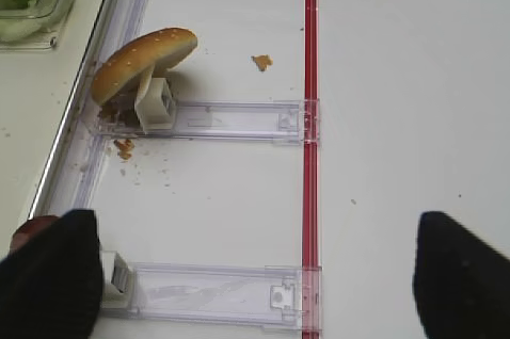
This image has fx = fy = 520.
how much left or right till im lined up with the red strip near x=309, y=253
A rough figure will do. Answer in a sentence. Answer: The lateral move that lines the hand up with the red strip near x=309, y=253 is 4 centimetres right.
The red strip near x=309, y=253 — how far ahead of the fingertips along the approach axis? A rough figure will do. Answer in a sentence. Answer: For the fingertips to be even with the red strip near x=309, y=253, the arm must advance 19 centimetres.
